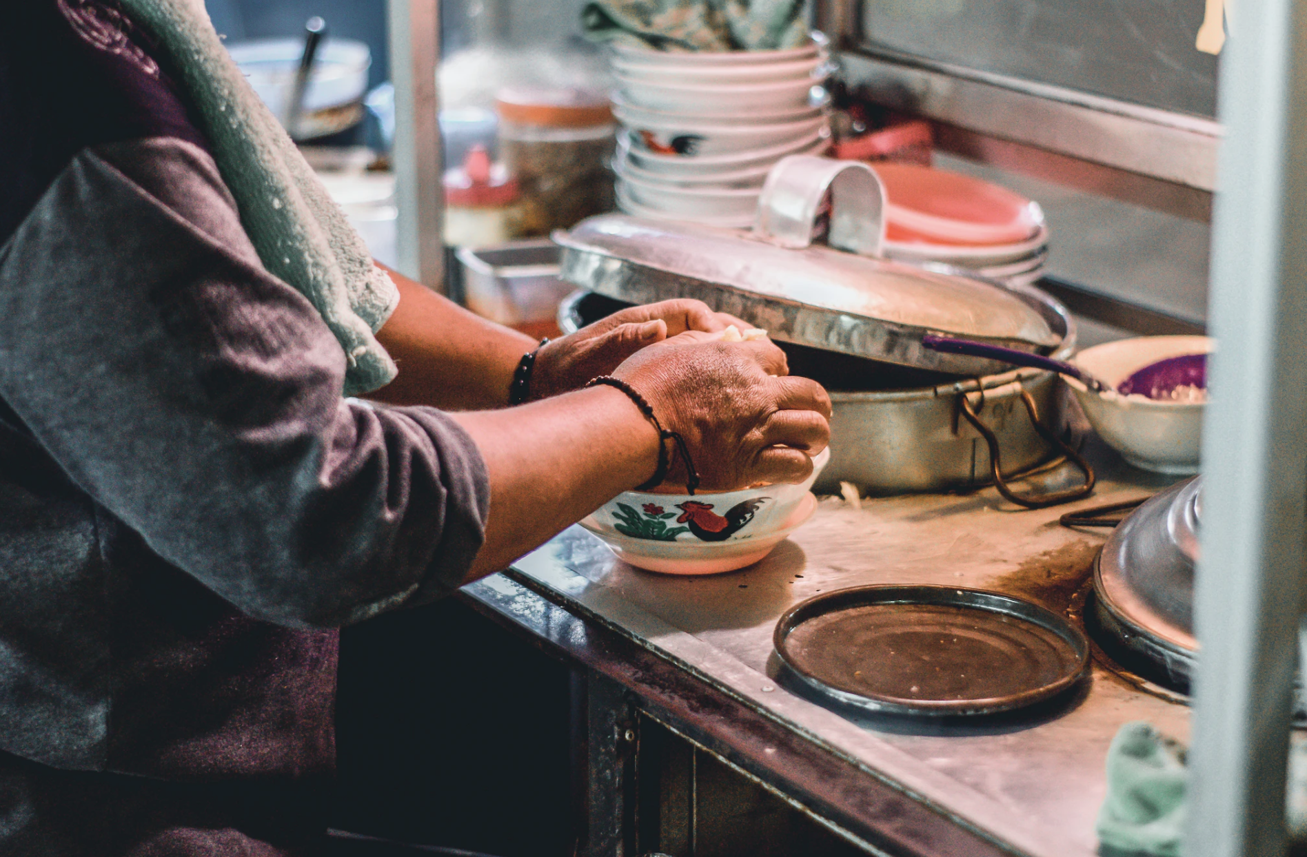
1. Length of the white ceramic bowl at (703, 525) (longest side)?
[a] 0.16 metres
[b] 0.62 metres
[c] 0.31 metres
a
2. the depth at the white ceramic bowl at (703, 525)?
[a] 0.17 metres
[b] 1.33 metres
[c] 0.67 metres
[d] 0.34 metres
b
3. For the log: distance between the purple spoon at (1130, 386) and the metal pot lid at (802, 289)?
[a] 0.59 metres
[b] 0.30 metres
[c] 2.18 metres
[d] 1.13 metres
b
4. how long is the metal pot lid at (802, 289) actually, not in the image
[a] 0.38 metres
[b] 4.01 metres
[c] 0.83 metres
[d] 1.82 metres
a
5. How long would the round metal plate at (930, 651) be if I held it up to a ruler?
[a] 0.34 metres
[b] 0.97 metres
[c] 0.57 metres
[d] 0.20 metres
d
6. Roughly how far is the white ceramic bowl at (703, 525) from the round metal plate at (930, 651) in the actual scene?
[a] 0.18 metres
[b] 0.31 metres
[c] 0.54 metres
a
